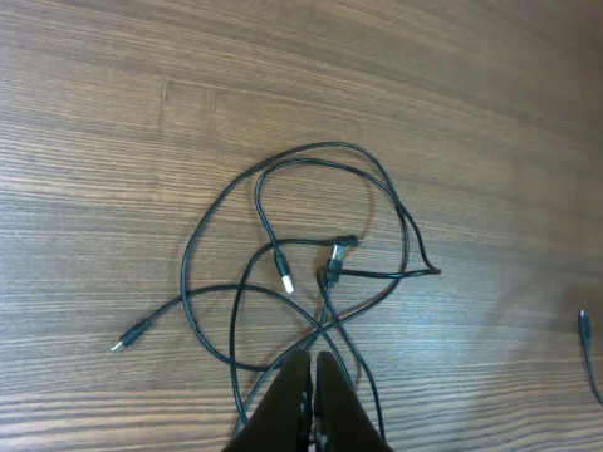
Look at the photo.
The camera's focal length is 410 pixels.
<question>Which has the larger depth value, the spot at pixel 378,133 or the spot at pixel 166,357?</question>
<answer>the spot at pixel 378,133</answer>
<question>Which one is deeper in the image, the spot at pixel 162,148 or the spot at pixel 400,53?</question>
<answer>the spot at pixel 400,53</answer>
<question>Find the depth of the spot at pixel 127,419. Give it in centimeters.</question>
<answer>26.4 cm</answer>
<question>Say the depth of the spot at pixel 282,276. Give it in centimeters.</question>
<answer>31.6 cm</answer>
